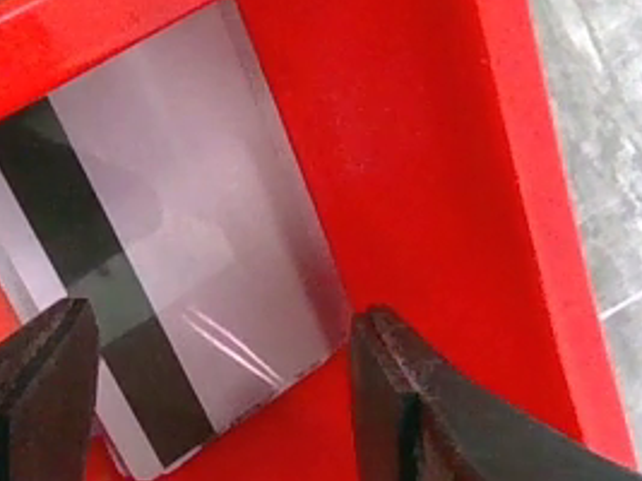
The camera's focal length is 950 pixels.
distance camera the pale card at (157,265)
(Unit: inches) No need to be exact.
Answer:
7 in
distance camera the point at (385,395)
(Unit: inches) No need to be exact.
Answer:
4 in
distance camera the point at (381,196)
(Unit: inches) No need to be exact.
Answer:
7 in
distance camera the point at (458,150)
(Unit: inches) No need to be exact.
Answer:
6 in
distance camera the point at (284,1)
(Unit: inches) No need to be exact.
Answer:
6 in
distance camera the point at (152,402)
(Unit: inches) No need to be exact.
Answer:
7 in
